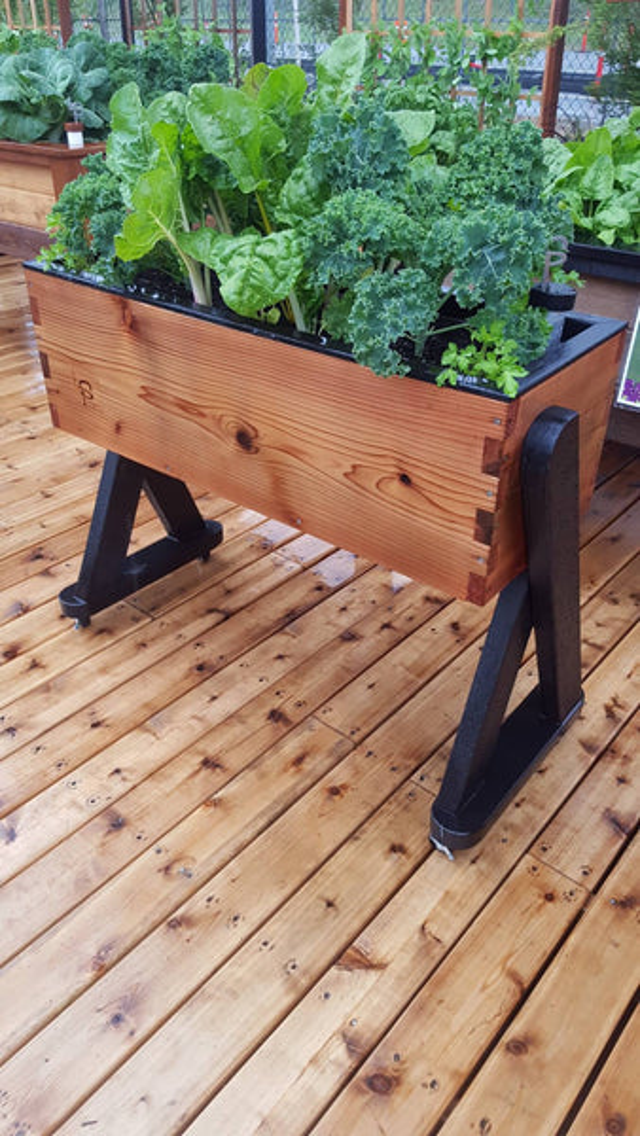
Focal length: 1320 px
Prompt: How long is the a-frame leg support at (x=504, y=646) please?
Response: 2.2 feet

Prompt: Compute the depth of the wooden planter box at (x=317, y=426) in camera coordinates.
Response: 6.5 feet

